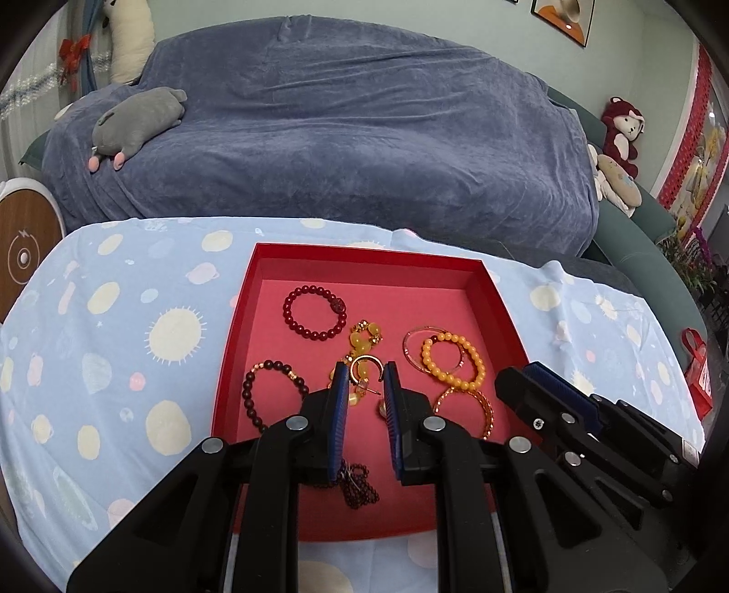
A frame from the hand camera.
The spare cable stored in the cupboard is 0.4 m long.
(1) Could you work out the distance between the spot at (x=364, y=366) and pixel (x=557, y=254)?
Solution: 0.456 meters
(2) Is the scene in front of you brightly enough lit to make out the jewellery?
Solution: Yes, it's well lit
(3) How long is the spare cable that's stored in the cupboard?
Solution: The spare cable is 0.4 m long.
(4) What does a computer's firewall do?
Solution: Filters network traffic
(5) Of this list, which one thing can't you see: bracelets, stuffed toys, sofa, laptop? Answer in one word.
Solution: Laptop
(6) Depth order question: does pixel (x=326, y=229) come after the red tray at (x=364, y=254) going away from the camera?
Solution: Yes
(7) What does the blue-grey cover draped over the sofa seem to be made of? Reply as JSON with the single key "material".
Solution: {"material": "fabric"}
